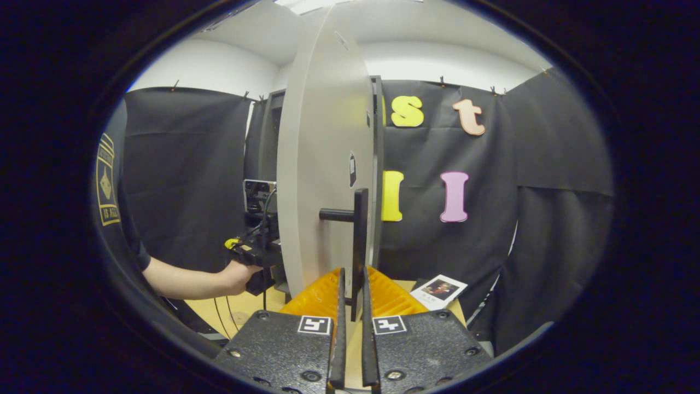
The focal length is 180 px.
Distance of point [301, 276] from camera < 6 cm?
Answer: No.
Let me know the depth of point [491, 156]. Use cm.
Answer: 69.0
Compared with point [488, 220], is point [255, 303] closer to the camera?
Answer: Yes.
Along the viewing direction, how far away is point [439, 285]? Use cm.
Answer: 53.1
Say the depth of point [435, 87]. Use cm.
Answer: 78.0
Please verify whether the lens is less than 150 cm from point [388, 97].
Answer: Yes.
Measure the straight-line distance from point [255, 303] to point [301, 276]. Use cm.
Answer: 68.7
